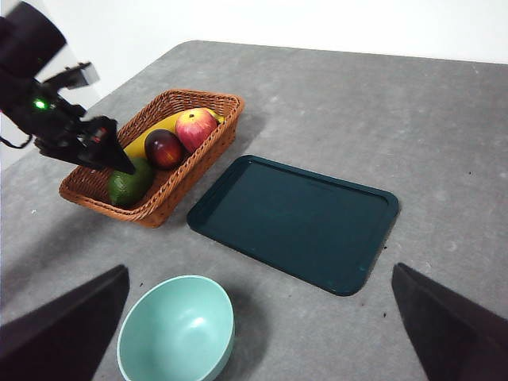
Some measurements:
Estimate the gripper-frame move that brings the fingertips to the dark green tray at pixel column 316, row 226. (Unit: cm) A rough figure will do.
7cm right, 15cm down, 32cm forward.
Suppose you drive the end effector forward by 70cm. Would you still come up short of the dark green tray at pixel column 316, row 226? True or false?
False
